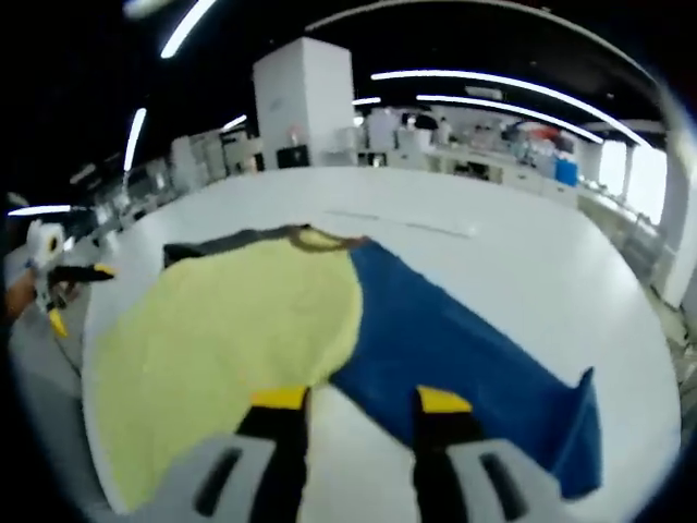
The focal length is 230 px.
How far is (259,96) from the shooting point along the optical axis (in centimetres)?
229.0

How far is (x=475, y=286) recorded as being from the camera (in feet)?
0.75

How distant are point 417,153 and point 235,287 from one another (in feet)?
7.52

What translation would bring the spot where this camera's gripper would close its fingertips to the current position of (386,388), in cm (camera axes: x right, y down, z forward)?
(1.0, 1.8, 1.9)

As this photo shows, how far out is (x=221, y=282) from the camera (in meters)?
0.27

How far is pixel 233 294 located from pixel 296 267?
0.09 meters

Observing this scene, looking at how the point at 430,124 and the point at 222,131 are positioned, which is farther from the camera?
the point at 222,131

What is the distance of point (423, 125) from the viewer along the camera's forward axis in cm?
301.2

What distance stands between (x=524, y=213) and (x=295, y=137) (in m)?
2.79

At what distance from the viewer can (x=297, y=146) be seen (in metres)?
2.30

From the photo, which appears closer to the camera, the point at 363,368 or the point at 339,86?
the point at 363,368

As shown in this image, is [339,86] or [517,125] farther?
[517,125]

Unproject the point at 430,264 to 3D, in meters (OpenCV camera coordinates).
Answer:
(0.092, -0.022, 0.272)

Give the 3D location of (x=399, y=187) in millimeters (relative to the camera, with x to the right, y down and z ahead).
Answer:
(119, -262, 593)

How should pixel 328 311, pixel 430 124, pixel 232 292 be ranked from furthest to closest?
1. pixel 430 124
2. pixel 232 292
3. pixel 328 311

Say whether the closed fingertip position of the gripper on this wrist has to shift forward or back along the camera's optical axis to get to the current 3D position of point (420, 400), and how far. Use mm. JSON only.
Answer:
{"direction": "back", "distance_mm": 38}

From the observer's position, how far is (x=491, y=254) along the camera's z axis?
28.1 centimetres

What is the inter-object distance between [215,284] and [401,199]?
41.9 cm

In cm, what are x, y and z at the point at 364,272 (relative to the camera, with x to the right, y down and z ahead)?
(0.9, -1.0, 25.7)

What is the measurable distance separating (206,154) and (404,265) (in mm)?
6183

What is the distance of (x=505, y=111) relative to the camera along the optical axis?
3.42 meters

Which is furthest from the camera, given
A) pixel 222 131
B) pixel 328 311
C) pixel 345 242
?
pixel 222 131

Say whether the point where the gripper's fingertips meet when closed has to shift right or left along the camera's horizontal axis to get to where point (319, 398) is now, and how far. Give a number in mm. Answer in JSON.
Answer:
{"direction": "left", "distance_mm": 36}

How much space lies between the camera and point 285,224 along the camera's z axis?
41.4 centimetres

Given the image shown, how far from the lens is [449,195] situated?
0.52 m

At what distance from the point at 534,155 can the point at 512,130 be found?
2.486ft

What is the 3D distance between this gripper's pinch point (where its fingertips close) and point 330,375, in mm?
46
